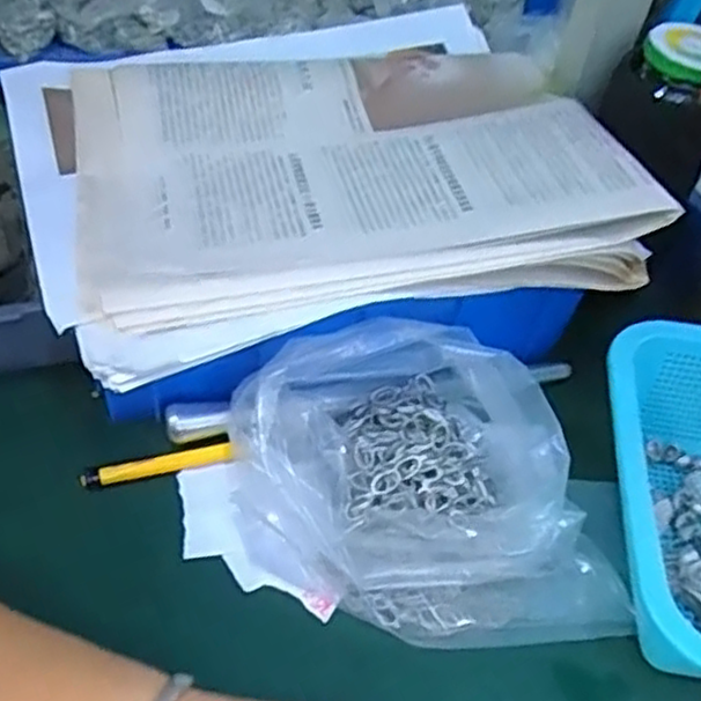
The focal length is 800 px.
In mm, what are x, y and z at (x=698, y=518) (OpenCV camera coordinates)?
(185, 89, 425)

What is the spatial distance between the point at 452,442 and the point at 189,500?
13.8 centimetres

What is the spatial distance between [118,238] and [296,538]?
6.54 inches

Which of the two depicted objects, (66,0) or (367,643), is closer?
(367,643)

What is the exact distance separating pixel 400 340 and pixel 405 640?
0.145 meters

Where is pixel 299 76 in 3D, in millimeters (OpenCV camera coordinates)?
(-30, -158, 473)

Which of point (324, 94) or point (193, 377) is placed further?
point (324, 94)

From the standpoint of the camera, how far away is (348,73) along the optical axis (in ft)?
1.579

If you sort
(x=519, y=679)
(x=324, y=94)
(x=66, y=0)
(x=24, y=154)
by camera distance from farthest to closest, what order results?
(x=66, y=0) → (x=324, y=94) → (x=24, y=154) → (x=519, y=679)

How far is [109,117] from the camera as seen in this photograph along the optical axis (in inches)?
17.29

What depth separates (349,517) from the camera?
0.382m

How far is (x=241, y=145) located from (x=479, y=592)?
0.259m

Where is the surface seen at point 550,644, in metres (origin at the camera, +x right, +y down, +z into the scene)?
(0.095, 0.140, 0.375)

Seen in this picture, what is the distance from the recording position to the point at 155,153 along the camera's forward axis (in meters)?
0.422

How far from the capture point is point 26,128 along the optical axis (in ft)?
1.362

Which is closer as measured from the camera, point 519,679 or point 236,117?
point 519,679

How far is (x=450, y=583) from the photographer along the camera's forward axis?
37.8 centimetres

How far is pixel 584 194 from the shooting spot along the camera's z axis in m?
0.395

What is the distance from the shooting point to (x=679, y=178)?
0.470 metres

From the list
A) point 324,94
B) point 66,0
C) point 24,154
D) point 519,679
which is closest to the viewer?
point 519,679

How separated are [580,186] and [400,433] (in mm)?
150

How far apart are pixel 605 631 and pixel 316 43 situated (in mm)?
373

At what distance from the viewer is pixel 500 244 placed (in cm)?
37.6
